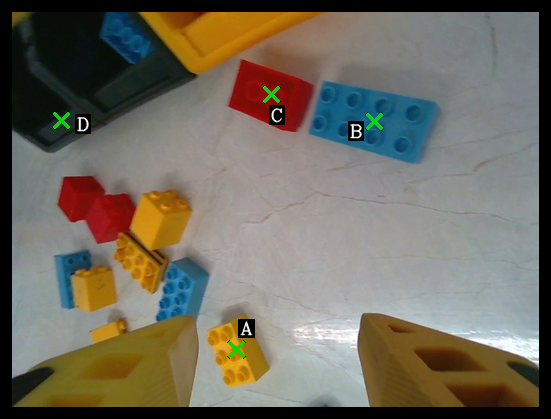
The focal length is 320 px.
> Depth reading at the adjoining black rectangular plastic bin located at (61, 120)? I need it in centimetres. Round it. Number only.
31
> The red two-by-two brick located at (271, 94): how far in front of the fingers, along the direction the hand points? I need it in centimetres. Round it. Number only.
15
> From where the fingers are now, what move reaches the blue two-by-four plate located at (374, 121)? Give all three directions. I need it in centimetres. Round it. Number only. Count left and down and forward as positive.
(-5, -4, 11)
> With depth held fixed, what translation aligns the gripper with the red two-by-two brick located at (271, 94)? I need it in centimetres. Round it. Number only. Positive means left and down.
(0, -5)
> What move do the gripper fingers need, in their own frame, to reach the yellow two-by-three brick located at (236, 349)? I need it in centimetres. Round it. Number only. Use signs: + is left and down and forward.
(3, 13, 11)
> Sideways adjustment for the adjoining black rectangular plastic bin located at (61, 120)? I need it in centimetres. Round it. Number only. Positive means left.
21
